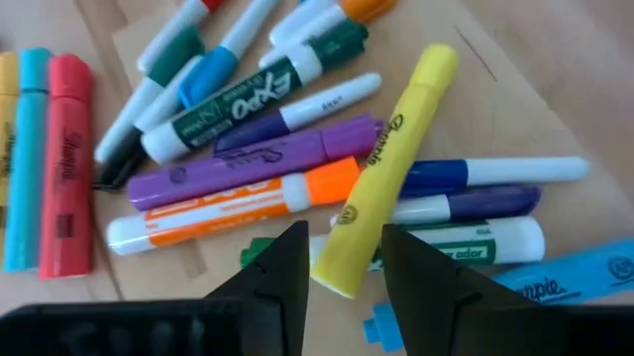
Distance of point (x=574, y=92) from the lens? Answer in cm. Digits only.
14.7

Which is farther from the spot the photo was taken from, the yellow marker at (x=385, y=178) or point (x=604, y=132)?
point (x=604, y=132)

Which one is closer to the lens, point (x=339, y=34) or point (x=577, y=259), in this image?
point (x=577, y=259)

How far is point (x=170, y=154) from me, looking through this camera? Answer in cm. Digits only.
15.3

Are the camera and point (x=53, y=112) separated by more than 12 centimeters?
Yes.

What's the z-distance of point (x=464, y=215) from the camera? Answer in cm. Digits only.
13.2

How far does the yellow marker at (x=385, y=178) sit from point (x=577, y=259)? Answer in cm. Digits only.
7.8

